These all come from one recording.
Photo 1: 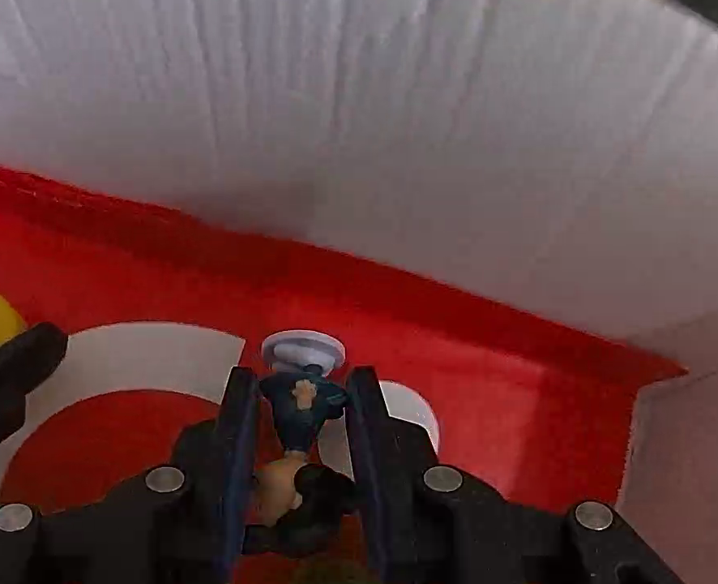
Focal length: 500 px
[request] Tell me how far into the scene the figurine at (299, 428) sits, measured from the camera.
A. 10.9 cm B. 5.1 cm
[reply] A
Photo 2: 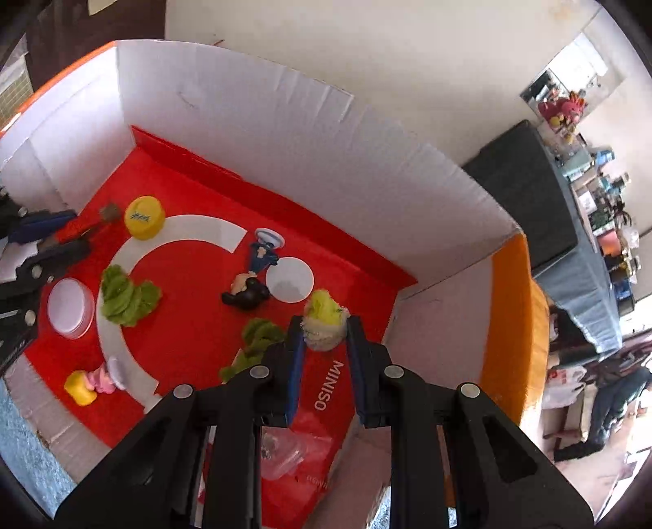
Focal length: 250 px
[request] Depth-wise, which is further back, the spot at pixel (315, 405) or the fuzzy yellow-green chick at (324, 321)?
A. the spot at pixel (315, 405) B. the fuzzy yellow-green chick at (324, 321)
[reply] A
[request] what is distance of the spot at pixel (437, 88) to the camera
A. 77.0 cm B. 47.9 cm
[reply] A
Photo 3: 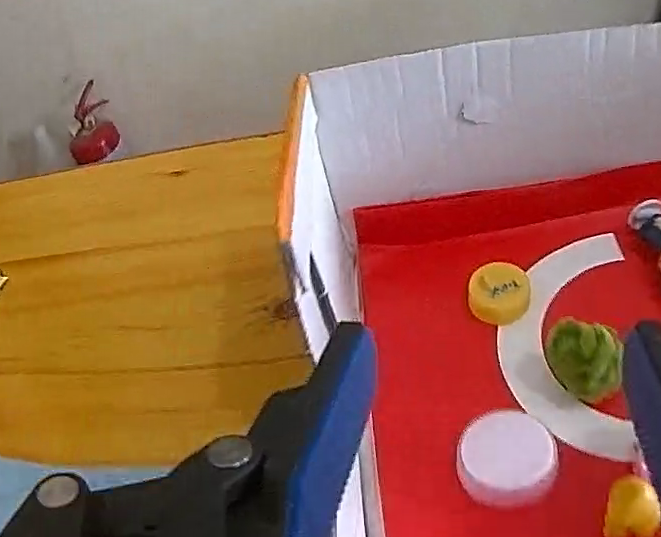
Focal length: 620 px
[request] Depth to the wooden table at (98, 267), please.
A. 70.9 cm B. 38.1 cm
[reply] B
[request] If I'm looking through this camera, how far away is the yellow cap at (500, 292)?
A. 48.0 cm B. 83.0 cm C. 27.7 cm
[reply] C
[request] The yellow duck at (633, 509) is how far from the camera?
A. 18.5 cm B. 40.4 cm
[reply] A
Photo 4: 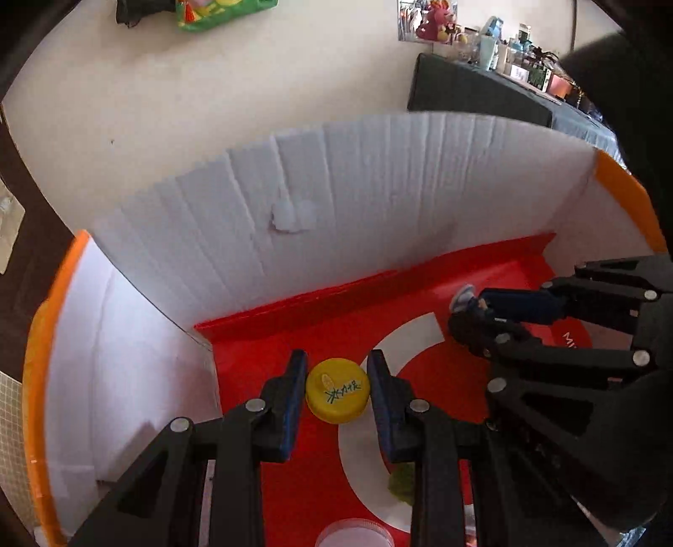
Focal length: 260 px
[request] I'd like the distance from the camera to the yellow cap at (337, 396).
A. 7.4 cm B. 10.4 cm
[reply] B
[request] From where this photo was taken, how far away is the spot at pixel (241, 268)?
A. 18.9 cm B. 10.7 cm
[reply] B
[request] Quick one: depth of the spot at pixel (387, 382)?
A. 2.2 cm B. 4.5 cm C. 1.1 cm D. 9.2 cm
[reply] D
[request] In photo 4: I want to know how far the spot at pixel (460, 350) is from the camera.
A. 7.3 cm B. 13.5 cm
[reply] B
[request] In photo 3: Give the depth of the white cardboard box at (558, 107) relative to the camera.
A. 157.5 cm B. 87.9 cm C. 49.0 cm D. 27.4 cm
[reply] D
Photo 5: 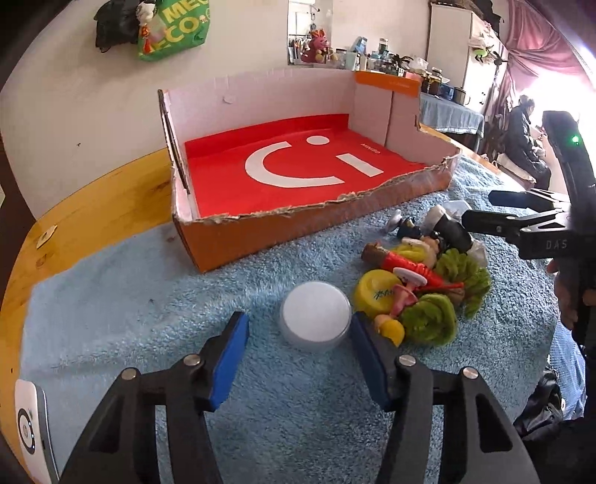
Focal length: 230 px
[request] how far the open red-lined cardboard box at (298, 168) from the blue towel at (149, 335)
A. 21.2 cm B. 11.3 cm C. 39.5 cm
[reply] A
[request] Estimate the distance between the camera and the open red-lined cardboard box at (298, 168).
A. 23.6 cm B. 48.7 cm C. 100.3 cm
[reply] A
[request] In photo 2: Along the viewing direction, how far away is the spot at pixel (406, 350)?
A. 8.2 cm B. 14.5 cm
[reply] B
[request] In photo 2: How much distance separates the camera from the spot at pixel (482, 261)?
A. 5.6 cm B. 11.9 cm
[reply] B
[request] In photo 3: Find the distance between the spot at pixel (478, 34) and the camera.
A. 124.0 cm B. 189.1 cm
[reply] A
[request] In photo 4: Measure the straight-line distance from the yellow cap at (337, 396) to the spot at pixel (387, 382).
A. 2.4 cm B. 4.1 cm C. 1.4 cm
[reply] A
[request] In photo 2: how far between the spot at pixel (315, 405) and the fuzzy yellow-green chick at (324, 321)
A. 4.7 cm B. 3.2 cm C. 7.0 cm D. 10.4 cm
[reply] C
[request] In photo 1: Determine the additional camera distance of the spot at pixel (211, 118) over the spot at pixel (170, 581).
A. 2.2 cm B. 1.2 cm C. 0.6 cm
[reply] A
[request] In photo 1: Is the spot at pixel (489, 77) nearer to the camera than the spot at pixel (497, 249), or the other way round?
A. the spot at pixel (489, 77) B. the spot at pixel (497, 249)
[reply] A
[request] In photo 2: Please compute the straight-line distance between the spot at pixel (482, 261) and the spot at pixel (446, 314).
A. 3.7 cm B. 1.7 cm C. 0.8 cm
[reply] A
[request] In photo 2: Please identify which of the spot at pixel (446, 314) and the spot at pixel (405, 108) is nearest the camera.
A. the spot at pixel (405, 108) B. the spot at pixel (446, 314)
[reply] B
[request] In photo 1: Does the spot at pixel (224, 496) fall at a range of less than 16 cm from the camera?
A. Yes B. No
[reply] A
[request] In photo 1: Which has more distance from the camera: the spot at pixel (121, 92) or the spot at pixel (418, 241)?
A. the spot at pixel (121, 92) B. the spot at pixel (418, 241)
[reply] B
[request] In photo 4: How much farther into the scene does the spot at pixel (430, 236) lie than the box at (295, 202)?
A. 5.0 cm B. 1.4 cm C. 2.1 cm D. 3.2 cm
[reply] D
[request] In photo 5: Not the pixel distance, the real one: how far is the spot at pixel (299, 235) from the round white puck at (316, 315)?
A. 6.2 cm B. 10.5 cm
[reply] A
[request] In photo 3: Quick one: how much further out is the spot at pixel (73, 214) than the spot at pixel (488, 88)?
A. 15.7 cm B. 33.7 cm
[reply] A
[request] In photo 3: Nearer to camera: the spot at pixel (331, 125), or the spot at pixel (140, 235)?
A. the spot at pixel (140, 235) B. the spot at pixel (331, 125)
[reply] B
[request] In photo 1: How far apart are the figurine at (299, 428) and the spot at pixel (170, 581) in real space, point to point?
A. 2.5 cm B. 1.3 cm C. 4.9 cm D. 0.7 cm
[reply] C
